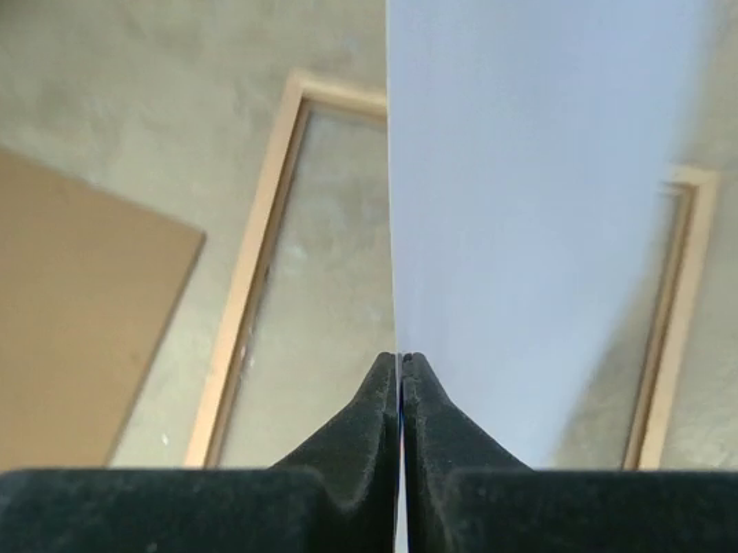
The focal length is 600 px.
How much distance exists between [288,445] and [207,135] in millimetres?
245

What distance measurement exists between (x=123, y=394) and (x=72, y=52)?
0.270m

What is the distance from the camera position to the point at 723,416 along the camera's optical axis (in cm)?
42.9

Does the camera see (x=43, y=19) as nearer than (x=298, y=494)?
No

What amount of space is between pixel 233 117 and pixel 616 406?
0.367m

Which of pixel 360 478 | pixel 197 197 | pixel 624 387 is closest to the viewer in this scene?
pixel 360 478

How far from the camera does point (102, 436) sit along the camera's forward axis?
45.3 centimetres

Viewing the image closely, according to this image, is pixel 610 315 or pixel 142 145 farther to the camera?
pixel 142 145

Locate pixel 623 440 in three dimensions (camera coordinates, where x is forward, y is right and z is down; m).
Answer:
(0.431, 0.191, 0.124)

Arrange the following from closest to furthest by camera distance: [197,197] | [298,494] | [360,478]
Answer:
[298,494]
[360,478]
[197,197]

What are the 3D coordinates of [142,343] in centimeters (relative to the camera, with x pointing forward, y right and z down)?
(45.9, -16.9, 5.1)

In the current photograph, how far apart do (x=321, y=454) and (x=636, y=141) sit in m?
0.429

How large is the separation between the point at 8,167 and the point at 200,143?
0.148m

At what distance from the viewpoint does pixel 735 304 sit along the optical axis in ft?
1.434

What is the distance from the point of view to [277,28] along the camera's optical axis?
1.583 feet

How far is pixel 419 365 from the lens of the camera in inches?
5.06

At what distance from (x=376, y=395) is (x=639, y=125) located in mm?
408

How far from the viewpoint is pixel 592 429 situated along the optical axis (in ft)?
1.421

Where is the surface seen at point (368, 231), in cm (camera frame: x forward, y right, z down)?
(45.9, 0.0, -3.3)

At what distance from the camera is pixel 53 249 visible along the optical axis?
18.51 inches

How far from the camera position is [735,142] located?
0.451 meters

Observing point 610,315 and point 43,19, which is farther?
point 43,19

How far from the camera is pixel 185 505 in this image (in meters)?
0.033
